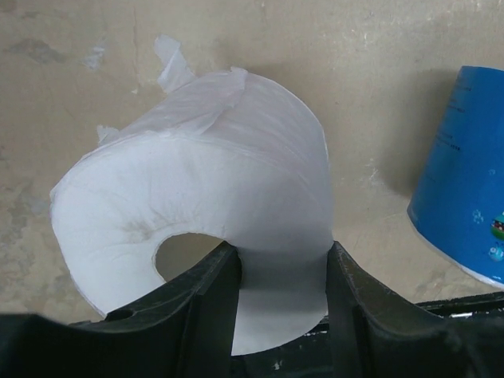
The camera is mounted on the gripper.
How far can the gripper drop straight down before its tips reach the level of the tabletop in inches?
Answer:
~4.9 inches.
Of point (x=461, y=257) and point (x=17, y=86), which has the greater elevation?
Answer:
Point (x=461, y=257).
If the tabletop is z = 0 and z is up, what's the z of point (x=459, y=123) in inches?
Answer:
~2.5 inches.
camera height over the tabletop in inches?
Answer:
~10.0 inches.
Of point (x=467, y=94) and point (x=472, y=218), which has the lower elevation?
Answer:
Point (x=467, y=94).
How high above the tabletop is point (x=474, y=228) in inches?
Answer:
~3.7 inches.
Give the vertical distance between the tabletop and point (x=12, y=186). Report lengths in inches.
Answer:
~0.0 inches.
